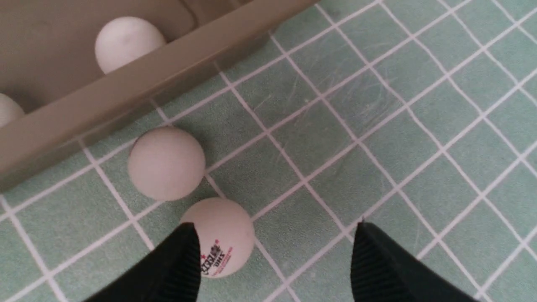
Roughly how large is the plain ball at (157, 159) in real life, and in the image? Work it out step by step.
Physical size ≈ 3.9 cm
Opposite edges: (132, 147), (201, 181)
Size in the image = √((201 - 132)² + (181 - 147)²) = 77 px
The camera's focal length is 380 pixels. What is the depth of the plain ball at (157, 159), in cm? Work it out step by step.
Distance from the camera = focal length · physical size / size in the image = 380 · 3.9 / 77 = 19.2 cm
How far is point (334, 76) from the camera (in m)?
0.269
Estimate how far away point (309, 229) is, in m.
0.226
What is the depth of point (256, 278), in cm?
21.1
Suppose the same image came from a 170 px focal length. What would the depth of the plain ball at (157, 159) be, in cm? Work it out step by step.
Distance from the camera = focal length · physical size / size in the image = 170 · 3.9 / 77 = 8.6 cm
